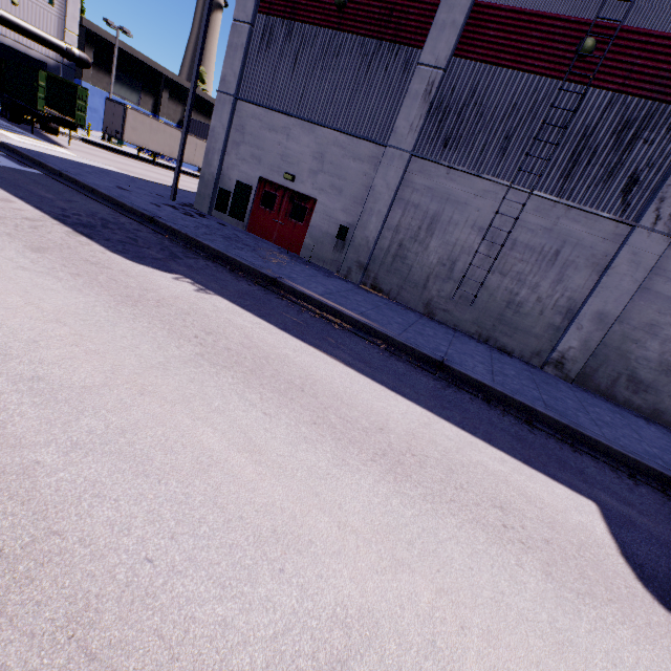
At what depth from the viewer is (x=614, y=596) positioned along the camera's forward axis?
3605 millimetres

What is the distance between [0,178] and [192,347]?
977 cm

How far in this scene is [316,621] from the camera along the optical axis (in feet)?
7.77

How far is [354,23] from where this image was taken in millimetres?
11742

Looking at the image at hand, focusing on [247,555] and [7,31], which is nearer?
[247,555]

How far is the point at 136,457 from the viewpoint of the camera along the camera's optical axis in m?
3.03

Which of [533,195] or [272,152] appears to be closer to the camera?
[533,195]

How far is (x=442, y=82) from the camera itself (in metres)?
11.0

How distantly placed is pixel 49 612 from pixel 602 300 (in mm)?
13086

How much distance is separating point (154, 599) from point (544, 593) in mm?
3517

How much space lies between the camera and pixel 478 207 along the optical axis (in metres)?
11.3

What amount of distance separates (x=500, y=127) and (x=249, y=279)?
30.3ft

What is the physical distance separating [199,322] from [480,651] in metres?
5.52

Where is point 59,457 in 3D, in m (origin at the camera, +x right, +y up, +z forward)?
(-2.28, -1.01, 2.77)

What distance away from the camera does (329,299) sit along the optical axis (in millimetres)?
9539

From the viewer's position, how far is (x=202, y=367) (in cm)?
469

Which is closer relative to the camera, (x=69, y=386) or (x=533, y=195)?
(x=69, y=386)

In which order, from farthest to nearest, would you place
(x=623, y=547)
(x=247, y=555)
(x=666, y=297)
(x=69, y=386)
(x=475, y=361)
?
1. (x=666, y=297)
2. (x=475, y=361)
3. (x=623, y=547)
4. (x=69, y=386)
5. (x=247, y=555)

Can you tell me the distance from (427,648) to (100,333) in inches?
195

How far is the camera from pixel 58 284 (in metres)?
5.32

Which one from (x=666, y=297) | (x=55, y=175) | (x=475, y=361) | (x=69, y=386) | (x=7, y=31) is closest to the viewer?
(x=69, y=386)

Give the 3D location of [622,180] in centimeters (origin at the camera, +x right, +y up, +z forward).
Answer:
(828, 447, 969)

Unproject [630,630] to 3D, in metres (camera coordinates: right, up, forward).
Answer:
(2.88, -2.88, 3.27)
